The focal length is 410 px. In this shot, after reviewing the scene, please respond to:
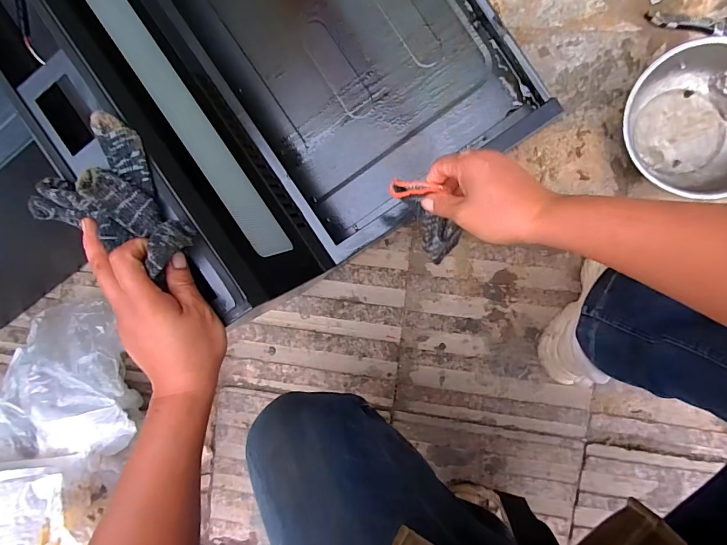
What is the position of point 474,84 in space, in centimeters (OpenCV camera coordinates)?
(16.6, -28.0, 61.2)

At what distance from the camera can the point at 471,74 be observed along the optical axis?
0.611 meters

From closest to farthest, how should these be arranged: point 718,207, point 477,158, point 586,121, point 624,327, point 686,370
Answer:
point 718,207 < point 477,158 < point 686,370 < point 624,327 < point 586,121

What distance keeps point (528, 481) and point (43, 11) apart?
817mm

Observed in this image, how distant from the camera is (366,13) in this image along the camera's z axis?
0.625 m

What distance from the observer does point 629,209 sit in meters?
0.256

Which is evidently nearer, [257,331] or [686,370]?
[686,370]

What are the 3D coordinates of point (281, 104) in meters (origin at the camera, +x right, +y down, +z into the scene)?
(-0.128, -0.264, 0.645)

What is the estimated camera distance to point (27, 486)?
0.501 m

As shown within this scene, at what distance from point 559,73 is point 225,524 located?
0.919m

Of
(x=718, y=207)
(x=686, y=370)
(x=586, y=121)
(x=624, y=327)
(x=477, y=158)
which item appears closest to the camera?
(x=718, y=207)

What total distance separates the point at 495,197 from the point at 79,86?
1.125ft

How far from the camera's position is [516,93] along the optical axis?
603 mm

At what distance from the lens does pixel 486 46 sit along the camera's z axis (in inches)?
23.78

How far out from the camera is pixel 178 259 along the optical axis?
322 millimetres

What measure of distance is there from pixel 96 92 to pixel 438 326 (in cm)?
51.3

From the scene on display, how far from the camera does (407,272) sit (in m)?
0.648

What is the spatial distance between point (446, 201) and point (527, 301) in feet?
1.139

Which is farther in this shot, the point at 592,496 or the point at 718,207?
the point at 592,496

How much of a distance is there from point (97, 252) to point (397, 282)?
0.423 metres

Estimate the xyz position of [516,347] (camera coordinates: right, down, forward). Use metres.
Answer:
(0.237, 0.116, 0.632)

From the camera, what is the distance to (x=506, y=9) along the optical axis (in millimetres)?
610

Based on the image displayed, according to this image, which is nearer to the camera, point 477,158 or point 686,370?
point 477,158
